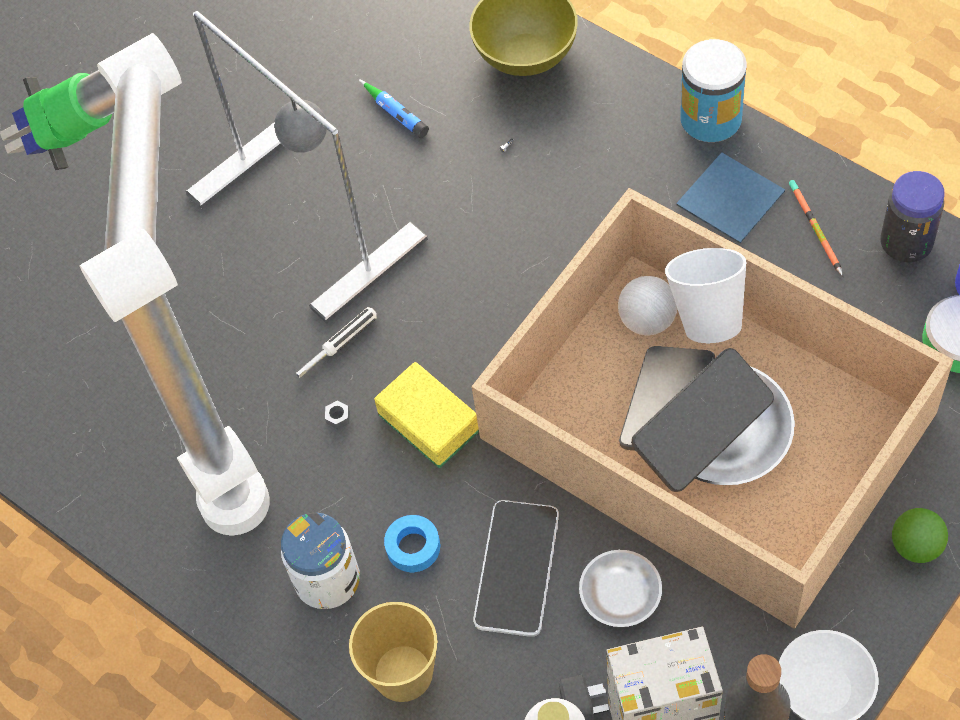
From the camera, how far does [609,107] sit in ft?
7.153

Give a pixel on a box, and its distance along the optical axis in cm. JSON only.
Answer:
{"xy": [664, 679], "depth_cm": 165.1}

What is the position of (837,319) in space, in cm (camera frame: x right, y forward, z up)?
(38.1, 189.8, 4.3)

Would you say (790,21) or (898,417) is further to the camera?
(790,21)

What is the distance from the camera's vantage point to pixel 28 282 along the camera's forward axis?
2119mm

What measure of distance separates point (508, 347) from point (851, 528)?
15.81 inches

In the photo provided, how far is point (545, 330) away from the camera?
76.51 inches

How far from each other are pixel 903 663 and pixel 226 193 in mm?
964

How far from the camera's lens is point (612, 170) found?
84.02 inches

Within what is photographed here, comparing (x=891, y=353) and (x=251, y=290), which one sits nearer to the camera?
(x=891, y=353)

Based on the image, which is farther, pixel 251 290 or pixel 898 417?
pixel 251 290

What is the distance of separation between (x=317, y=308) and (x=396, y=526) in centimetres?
29.8

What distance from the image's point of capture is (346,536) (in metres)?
1.833

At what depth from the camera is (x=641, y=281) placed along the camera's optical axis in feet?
6.490

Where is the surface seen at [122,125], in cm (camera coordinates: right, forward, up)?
(-33.8, 168.4, 22.2)

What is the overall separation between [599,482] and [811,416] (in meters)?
0.266

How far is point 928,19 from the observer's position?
3.242 m

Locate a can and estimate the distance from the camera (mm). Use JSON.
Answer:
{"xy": [712, 90], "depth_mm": 2051}

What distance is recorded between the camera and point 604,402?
197.8 cm
